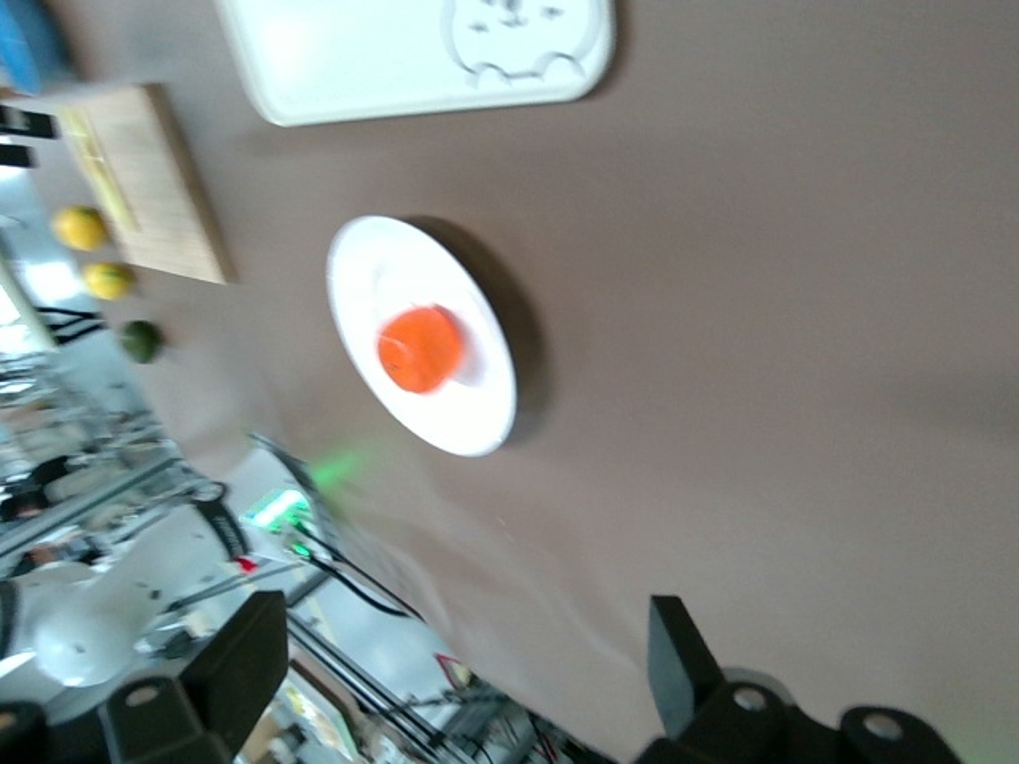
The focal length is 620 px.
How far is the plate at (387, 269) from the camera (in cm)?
50.9
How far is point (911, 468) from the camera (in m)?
0.331
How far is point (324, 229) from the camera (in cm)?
60.1
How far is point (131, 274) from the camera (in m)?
1.081
